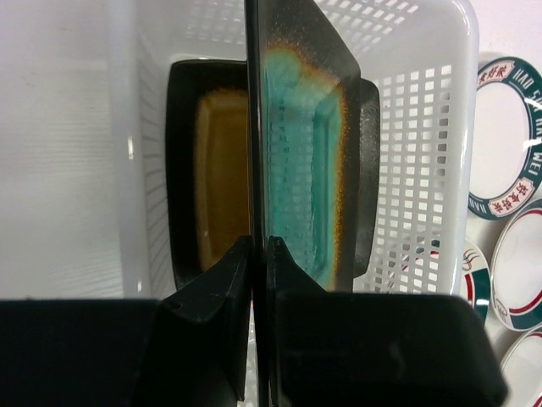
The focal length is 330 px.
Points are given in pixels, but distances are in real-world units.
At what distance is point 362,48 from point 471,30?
0.268 feet

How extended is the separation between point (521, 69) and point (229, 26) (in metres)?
0.37

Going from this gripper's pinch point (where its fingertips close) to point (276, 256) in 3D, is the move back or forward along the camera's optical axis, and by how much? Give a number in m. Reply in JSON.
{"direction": "back", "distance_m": 0.033}

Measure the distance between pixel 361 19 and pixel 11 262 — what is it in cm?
31.7

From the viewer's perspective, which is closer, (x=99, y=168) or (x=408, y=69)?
(x=99, y=168)

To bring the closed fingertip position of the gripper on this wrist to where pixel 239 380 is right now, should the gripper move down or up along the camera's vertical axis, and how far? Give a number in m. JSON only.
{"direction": "down", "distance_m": 0.034}

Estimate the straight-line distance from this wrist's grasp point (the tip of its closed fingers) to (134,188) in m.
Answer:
0.07

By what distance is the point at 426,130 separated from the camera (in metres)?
0.29

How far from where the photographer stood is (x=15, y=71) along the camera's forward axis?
22.3 centimetres

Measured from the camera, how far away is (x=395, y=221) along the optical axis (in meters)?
0.32

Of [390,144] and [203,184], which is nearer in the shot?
[203,184]

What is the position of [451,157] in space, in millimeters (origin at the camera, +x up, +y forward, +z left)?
(42, 272, -148)

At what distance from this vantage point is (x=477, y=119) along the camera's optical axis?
398 millimetres

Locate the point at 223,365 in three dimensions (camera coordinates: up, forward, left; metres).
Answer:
(-0.032, 0.067, 0.010)

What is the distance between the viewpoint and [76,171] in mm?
247

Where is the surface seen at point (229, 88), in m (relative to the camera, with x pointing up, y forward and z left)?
(0.091, 0.252, 0.034)

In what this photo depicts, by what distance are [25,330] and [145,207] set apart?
0.485 feet

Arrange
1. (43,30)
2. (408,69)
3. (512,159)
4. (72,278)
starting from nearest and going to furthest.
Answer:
(43,30) < (72,278) < (408,69) < (512,159)

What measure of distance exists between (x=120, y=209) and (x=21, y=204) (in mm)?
124

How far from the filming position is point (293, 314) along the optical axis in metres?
0.04

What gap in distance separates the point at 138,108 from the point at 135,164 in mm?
28

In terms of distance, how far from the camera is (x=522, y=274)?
49.0cm

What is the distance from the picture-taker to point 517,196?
1.446ft

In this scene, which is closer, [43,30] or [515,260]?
[43,30]

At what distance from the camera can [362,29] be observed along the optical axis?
261mm

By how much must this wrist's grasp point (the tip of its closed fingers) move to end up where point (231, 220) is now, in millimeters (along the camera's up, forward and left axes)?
(6, 121, 28)

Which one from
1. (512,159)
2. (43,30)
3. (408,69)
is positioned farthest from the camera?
(512,159)
